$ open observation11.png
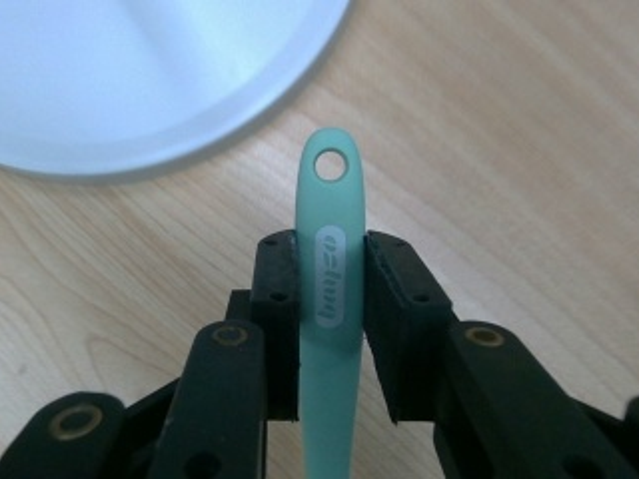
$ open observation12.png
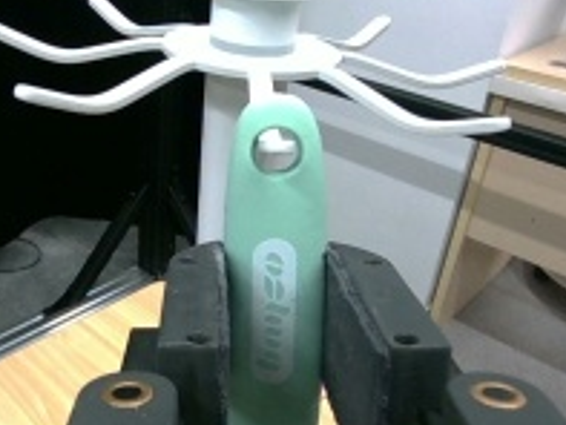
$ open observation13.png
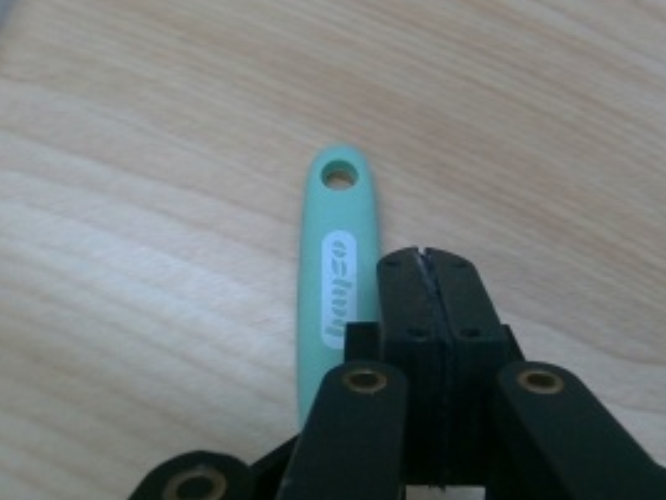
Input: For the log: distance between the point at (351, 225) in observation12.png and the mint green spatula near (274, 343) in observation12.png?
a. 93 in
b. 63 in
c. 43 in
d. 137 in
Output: b
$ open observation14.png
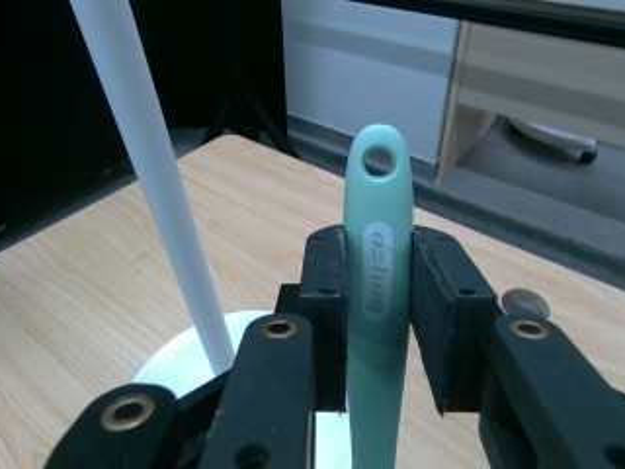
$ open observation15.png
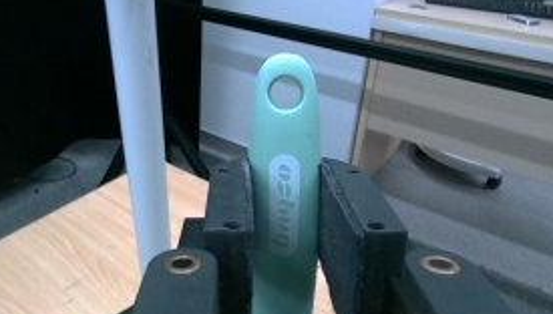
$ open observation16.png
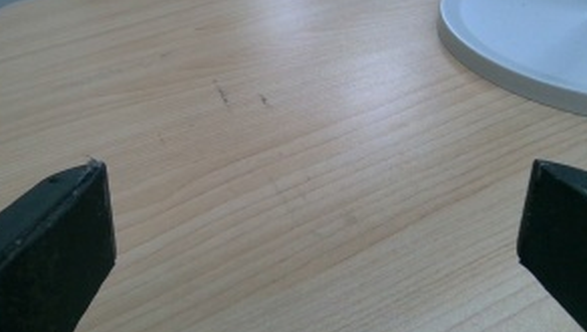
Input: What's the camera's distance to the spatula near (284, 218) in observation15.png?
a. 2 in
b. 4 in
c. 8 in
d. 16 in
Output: b
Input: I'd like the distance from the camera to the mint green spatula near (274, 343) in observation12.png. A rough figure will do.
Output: 4 in
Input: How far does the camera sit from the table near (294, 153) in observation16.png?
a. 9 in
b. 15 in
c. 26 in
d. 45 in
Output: a
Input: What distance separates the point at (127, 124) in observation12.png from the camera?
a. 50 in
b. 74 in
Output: b
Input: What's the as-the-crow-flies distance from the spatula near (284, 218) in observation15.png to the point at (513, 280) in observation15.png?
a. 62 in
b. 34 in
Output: a
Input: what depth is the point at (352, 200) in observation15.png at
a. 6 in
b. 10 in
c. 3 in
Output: c
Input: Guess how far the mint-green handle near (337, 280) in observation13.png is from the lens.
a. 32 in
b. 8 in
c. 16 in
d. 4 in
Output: d
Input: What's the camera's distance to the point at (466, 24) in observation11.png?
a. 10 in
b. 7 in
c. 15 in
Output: b
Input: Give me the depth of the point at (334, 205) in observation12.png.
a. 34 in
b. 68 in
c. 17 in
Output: b
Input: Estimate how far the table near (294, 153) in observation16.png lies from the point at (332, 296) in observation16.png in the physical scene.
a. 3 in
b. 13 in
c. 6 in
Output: a
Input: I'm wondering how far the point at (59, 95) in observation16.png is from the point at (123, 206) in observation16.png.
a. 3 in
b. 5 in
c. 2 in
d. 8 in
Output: b
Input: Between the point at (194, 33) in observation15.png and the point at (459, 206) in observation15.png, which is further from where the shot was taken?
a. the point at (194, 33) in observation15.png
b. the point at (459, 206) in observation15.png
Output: b
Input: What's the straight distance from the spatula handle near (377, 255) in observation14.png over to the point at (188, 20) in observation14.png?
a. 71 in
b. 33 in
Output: a
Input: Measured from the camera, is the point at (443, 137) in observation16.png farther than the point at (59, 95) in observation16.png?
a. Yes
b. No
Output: b
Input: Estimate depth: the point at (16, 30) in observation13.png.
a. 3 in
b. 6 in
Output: b
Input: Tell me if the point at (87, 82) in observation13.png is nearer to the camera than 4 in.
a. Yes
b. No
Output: b
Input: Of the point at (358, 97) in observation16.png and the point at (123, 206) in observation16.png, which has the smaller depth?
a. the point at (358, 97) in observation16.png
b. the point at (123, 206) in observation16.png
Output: b
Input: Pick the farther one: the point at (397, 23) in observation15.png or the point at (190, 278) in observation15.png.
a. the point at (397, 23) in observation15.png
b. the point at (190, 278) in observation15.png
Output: a
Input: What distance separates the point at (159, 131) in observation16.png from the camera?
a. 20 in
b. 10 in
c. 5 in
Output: b
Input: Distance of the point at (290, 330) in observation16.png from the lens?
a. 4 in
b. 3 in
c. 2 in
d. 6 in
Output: d
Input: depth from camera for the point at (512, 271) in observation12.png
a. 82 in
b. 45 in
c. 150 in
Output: a
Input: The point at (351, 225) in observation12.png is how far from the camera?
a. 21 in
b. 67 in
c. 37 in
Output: b
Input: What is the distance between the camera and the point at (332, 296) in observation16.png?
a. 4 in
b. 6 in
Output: b
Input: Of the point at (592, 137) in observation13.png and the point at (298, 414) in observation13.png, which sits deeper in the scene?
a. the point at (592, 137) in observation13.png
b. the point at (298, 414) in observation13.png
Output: a
